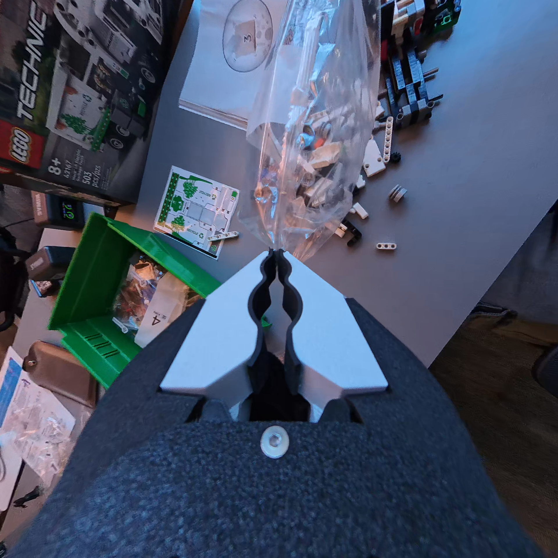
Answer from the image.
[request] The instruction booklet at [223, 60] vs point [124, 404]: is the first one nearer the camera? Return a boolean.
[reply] false
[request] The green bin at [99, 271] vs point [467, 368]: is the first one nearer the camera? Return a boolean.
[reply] true
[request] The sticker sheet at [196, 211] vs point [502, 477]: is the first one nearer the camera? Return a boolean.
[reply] true
